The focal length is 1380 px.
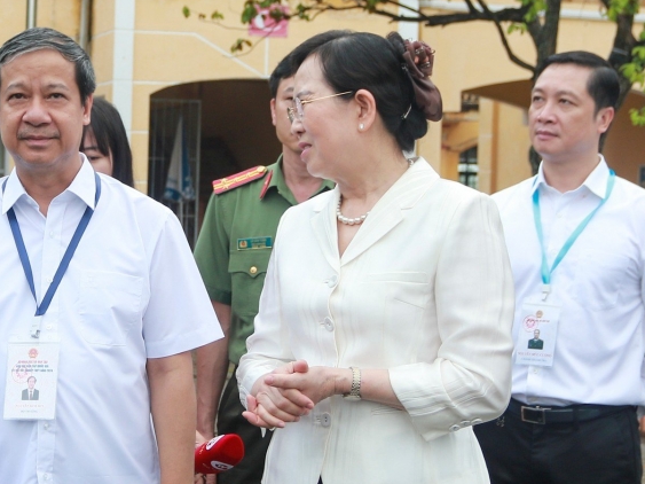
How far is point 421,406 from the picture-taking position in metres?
2.61

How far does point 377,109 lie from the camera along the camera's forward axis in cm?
279

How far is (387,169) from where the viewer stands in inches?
112

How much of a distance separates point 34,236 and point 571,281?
1.68 metres

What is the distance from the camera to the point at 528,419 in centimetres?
380

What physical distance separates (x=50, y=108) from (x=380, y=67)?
67cm

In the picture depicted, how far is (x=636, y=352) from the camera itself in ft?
12.8

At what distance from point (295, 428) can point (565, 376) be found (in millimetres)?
1228

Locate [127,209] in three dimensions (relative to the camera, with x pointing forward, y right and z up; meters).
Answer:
(2.89, -0.41, 0.07)

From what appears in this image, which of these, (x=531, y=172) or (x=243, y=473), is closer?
(x=243, y=473)

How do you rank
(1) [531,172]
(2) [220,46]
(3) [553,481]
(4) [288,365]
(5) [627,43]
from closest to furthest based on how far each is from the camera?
(4) [288,365], (3) [553,481], (5) [627,43], (2) [220,46], (1) [531,172]

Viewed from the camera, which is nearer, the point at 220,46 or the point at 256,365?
the point at 256,365

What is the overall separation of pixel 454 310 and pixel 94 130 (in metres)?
1.92

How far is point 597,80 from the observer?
4002 millimetres

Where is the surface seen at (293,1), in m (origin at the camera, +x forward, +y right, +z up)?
(14.89, -0.31, 2.60)

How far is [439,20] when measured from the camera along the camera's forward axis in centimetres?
1044

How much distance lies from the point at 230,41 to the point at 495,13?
6080 mm

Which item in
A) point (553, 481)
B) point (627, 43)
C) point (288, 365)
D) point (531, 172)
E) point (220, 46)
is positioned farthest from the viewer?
point (531, 172)

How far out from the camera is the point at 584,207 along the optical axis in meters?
4.01

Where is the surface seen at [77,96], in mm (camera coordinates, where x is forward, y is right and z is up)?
(2808, -506, 300)

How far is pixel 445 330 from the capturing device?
8.79 ft

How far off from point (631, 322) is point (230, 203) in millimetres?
1163
